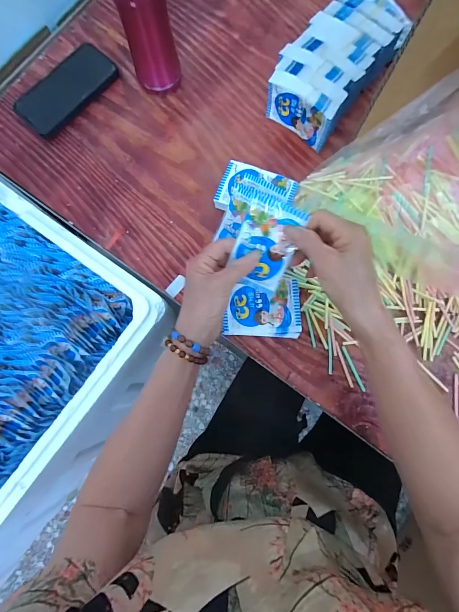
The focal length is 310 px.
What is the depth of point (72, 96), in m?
0.50
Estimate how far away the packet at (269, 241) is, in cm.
35.3
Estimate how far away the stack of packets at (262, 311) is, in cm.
43.5
